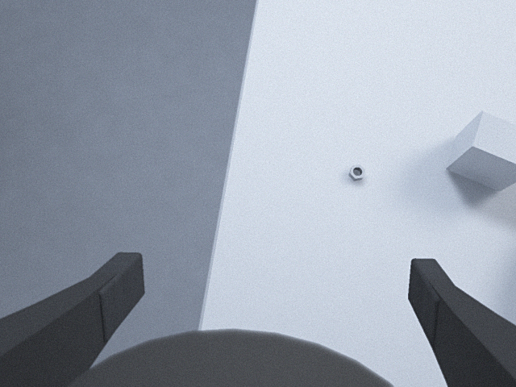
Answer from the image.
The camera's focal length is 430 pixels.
From the wrist cam's point of view, where is the nut relative to the gripper's aim, horizontally and vertically?
(1) right by 4.7 centimeters, up by 1.7 centimeters (2) left by 4.7 centimeters, up by 1.7 centimeters
Answer: (1)
Out of the spot at pixel [386, 319] and the block, which is closer to the end effector?
(1) the spot at pixel [386, 319] (2) the block
Answer: (1)
Give the horizontal offset in the image from the fingertips to the spot at pixel [314, 314].
Answer: right by 1.6 centimeters
What up/down adjustment of the end effector, in its own frame, centers it on the spot at pixel [314, 314]?
(1) up by 6.6 centimeters (2) down by 6.6 centimeters
Answer: (2)
In the direction the gripper is pointing, how far off is the spot at pixel [314, 314]?
(1) 8.7 centimeters (2) 15.6 centimeters
Answer: (1)
